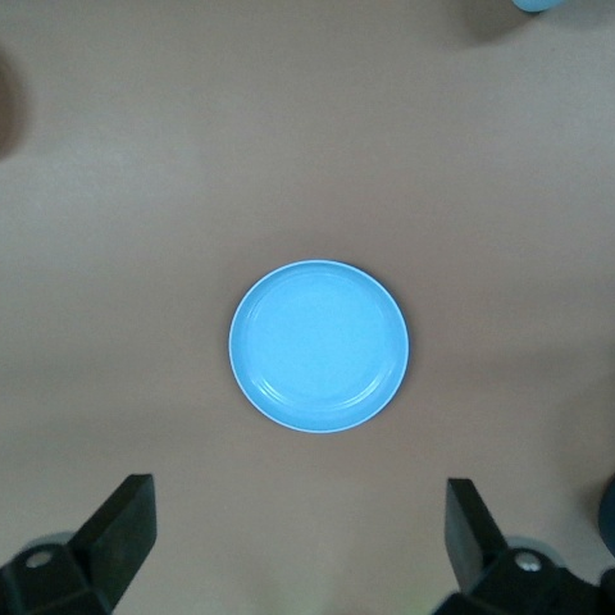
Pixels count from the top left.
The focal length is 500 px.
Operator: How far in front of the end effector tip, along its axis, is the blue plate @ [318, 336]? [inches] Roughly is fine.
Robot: 16
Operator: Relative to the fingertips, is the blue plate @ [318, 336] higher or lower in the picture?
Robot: higher
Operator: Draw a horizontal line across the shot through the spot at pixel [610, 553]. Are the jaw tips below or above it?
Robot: above
